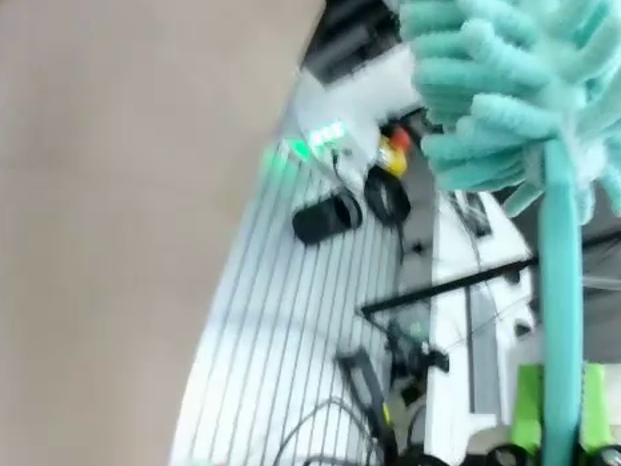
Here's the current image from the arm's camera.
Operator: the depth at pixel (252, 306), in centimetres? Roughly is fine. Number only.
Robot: 80
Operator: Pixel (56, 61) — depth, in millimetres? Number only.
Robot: 507
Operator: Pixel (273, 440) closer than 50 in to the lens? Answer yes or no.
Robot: yes
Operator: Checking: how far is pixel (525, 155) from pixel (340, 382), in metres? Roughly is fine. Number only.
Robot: 0.77
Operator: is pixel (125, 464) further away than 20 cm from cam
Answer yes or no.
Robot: yes
